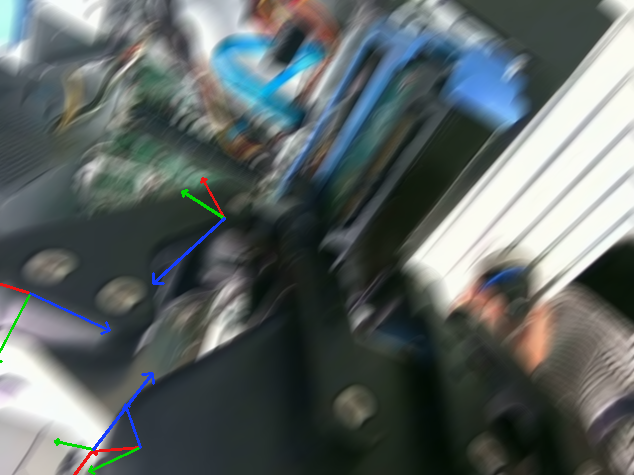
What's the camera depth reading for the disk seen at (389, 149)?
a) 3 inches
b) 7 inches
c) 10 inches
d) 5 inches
d

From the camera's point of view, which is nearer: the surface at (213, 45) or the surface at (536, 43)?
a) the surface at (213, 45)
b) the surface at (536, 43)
b

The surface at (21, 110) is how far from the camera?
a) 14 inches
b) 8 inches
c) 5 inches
a

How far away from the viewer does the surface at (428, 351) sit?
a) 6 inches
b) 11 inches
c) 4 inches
c

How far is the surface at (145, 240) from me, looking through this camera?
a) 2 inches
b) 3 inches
b

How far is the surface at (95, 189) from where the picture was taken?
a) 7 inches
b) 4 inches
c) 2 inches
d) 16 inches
d

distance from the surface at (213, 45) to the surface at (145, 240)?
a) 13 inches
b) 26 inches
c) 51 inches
a

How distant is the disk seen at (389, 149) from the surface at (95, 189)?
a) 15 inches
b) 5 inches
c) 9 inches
a

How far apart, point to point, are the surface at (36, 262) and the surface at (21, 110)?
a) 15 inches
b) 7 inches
a

